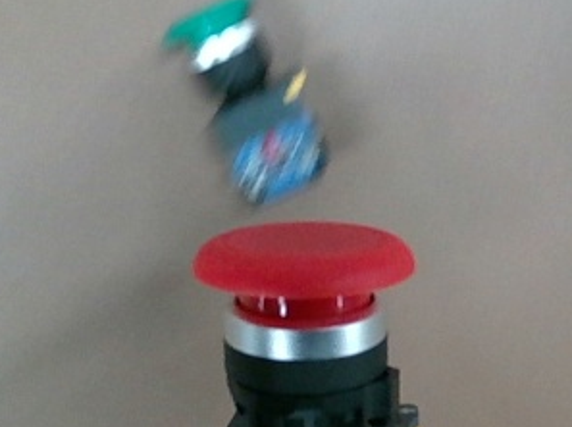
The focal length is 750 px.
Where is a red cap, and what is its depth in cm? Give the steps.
Position in the image: (299, 276)
Edge pixels: (195, 275), (411, 275)
Apparent size = 411 − 195 = 216 px
True size ≈ 4.0 cm
Depth = focal length × true size ÷ apparent size = 750 × 4.0 ÷ 216 = 13.9 cm
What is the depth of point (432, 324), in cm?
34.5
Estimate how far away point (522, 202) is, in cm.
33.2
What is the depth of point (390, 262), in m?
0.14
